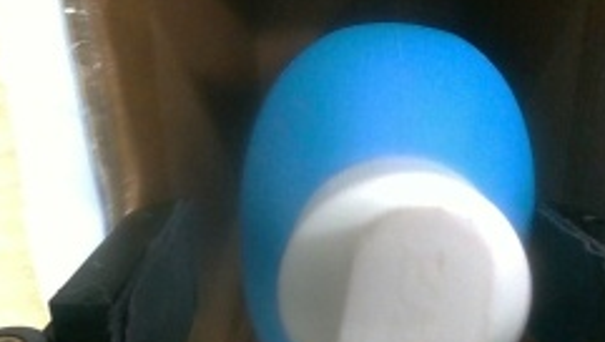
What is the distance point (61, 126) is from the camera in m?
0.280

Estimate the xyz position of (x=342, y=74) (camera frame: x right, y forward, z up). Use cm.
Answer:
(0.6, 7.9, 1.4)

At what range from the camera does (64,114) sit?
0.911 feet

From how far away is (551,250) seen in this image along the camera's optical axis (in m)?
0.084

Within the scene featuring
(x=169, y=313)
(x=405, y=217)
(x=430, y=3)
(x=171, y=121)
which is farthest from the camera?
(x=430, y=3)

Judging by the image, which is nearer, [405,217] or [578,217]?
[405,217]

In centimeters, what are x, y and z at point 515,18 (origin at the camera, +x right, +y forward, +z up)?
(6.1, 15.7, 4.3)

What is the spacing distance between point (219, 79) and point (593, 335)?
5.12 inches

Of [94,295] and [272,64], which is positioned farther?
[272,64]

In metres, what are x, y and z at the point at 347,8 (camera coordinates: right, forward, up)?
(0.020, 0.243, 0.071)

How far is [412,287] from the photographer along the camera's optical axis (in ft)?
0.195

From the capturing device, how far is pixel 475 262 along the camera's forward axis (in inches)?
2.30

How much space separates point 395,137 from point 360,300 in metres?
0.023

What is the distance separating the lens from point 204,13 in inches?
6.26

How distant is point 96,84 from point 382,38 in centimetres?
5.0

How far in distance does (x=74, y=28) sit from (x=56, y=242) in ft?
0.772

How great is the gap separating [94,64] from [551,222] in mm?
79

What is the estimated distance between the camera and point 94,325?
0.211 feet

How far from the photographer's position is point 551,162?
12.7cm

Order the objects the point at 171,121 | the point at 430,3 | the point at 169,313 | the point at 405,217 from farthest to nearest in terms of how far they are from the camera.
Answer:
the point at 430,3 > the point at 171,121 > the point at 169,313 > the point at 405,217

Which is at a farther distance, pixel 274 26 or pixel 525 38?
pixel 274 26

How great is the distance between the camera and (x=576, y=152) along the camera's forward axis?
11.5 centimetres

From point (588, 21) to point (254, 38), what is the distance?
15.3cm
